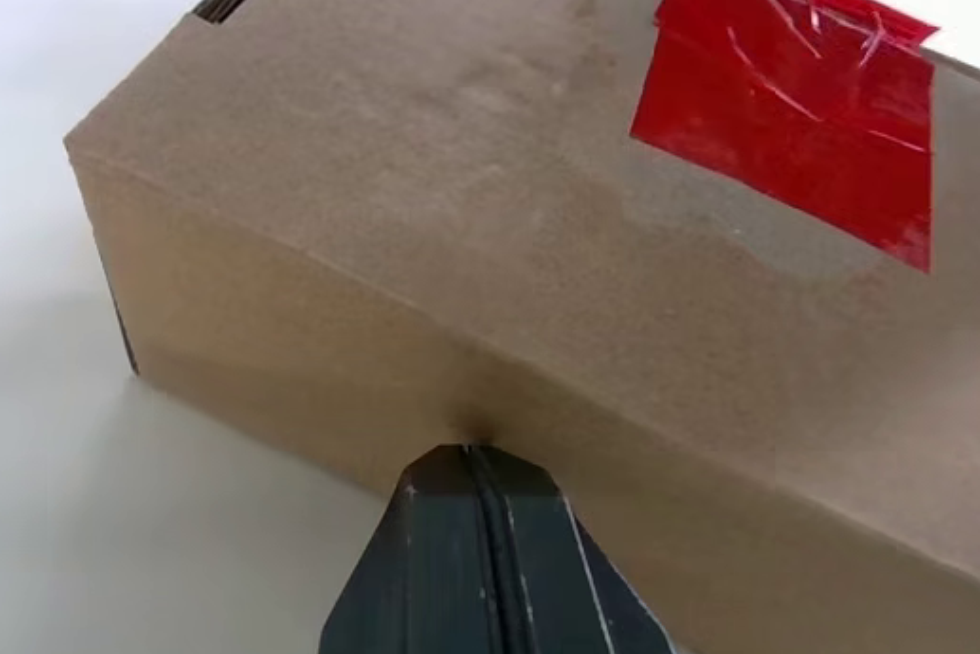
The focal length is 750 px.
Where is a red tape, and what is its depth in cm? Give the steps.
Location: (787, 88)
Endpoints: (661, 30), (929, 149)
Size in pixels = √((929 − 661)² + (149 − 30)²) = 293 px
Actual size ≈ 4.4 cm
Depth = focal length × actual size ÷ size in pixels = 750 × 4.4 ÷ 293 = 11.3 cm
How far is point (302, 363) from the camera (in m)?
0.098
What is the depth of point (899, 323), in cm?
9.4
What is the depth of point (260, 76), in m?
0.093
